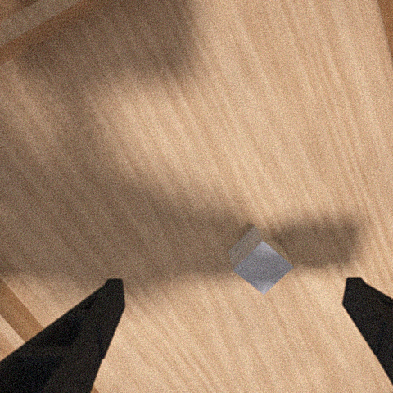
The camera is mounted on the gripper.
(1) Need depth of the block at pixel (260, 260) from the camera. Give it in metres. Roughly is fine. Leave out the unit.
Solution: 0.12
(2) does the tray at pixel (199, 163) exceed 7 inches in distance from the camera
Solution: No.
